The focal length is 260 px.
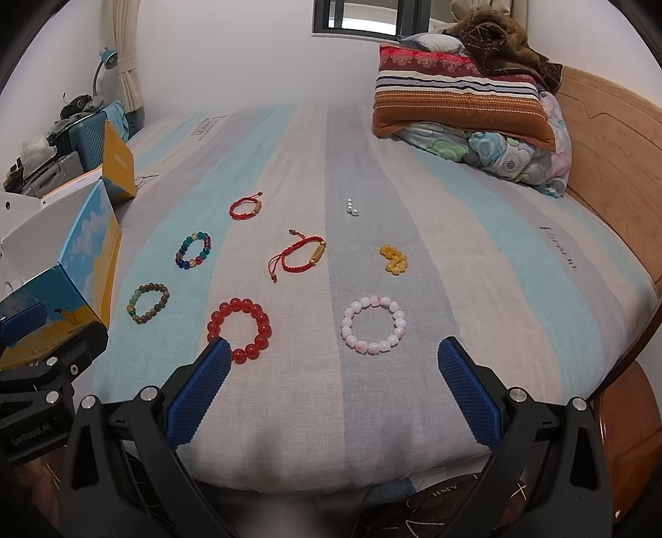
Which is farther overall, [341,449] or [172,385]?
[341,449]

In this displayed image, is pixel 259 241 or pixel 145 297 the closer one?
pixel 145 297

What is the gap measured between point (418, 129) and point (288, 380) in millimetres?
889

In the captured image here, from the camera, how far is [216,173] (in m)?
0.546

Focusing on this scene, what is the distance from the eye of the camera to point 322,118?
949mm

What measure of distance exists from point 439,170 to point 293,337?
648 mm

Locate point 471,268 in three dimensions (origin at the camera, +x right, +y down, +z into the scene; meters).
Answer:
(0.199, -0.002, 0.345)

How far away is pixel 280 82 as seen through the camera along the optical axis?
38.76 inches

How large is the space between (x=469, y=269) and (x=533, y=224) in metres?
0.317

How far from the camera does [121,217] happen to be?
0.393 m

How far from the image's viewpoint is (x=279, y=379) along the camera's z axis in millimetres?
219

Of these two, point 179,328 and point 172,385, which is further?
point 179,328

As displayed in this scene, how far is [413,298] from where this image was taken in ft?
0.985

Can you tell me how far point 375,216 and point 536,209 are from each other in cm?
51.1

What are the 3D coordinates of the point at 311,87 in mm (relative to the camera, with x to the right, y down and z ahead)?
(-133, -902, 1020)

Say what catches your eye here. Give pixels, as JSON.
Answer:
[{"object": "open blue-yellow cardboard box", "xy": [79, 265]}, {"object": "multicolour glass bead bracelet", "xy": [193, 250]}, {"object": "pink bead bracelet", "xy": [373, 324]}, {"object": "brown-green bead bracelet", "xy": [148, 303]}, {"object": "big red bead bracelet", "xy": [240, 330]}]

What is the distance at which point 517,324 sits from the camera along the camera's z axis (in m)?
0.273

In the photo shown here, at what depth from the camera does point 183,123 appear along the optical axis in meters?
0.904
